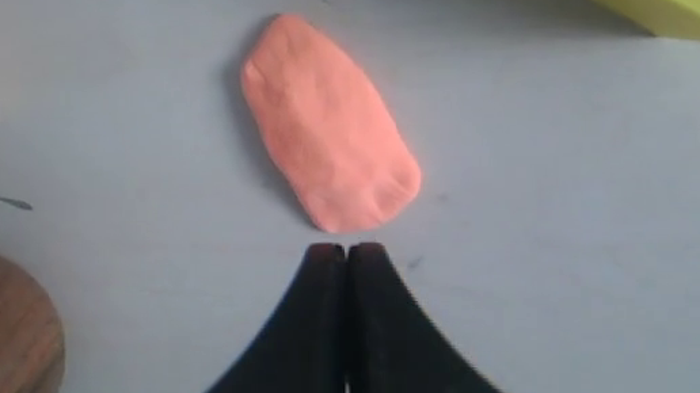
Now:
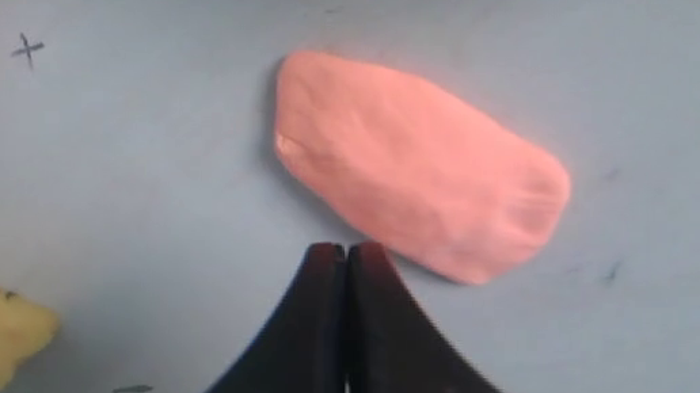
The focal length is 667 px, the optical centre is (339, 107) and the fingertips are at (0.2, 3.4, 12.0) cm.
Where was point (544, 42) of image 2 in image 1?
[447, 91]
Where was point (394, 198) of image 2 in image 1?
[309, 142]
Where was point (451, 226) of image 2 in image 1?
[336, 179]
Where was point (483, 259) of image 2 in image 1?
[343, 214]
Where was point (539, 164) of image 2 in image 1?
[409, 165]
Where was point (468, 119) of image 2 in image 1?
[381, 115]
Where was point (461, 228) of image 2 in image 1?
[342, 184]
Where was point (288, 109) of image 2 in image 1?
[267, 48]
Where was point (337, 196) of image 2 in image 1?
[270, 124]
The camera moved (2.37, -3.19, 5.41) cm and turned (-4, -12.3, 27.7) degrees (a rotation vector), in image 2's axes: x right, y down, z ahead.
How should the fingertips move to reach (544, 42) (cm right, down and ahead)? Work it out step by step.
Same point in image 1: (447, 91)
Lens distortion: small
Corrected for the turn = (447, 91) rotated by (4, 12.3, -27.7) degrees = (564, -43)
Disparity in y = -43 - 42 = -85 px
Pixels from centre = -43 - 107 = -150 px
Depth = (focal length * move down - pixels from centre * move ahead) / disparity = (667 * (-3.19) - (-150) * 5.41) / (-85) = (-2127.73 - (-811.5)) / (-85) = -1316.23 / (-85) = 15.5 cm
Right of the camera = (x - centre x) * depth / focal length = (544 - 339) * 15.5 / 667 = 4.8 cm
Down from the camera = (y - centre y) * depth / focal length = (42 - 107) * 15.5 / 667 = -1.5 cm
From the fingertips = (right, down, depth) - fingertips = (4.8, -1.5, 15.5) - (0.2, 3.4, 12.0) = (4.6, -4.9, 3.5) cm
Between the fingers? no
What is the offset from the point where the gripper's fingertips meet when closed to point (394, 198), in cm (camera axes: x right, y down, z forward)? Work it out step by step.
Same point in image 1: (309, 142)
Lens distortion: small
Corrected for the turn = (309, 142) rotated by (4, 12.3, -27.7) degrees = (457, 73)
Disparity in y = 73 - 198 = -125 px
Pixels from centre = 73 - 107 = -34 px
Depth = (focal length * move down - pixels from centre * move ahead) / disparity = (667 * (-3.19) - (-34) * 5.41) / (-125) = (-2127.73 - (-183.94)) / (-125) = -1943.79 / (-125) = 15.6 cm
Right of the camera = (x - centre x) * depth / focal length = (394 - 339) * 15.6 / 667 = 1.3 cm
Down from the camera = (y - centre y) * depth / focal length = (198 - 107) * 15.6 / 667 = 2.1 cm
From the fingertips = (right, down, depth) - fingertips = (1.3, 2.1, 15.6) - (0.2, 3.4, 12.0) = (1.1, -1.3, 3.6) cm
Between the fingers? no
